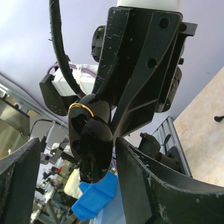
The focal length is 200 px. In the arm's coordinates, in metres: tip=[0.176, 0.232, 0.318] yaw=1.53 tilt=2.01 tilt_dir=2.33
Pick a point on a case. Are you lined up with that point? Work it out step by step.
Case: pixel (93, 143)
Going straight down, the gripper lands at: (78, 141)
Gap right in the picture ≈ 0.007 m
Gap up in the picture ≈ -0.027 m
Picture right, in the arm's axes = (cos(yaw), sin(yaw)) = (cos(1.53), sin(1.53)) = (0.041, 0.999)
Picture up, in the arm's axes = (-sin(yaw), cos(yaw)) = (-0.999, 0.041)
Move = gap right × picture right + gap up × picture up = 0.007 × (0.041, 0.999) + (-0.027) × (-0.999, 0.041) = (0.027, 0.006) m
Goal = tip + move = (0.176, 0.232) + (0.027, 0.006) = (0.203, 0.238) m
Distance to move = √(0.027² + 0.006²) = 0.028 m
Lined up (within 0.02 m)? 0.028 ≥ 0.02, so no
